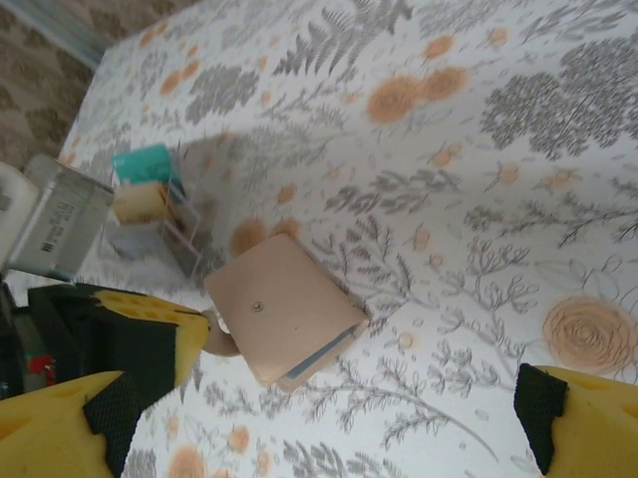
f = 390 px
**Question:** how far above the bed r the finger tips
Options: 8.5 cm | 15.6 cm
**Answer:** 15.6 cm

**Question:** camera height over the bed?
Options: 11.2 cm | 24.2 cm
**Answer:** 24.2 cm

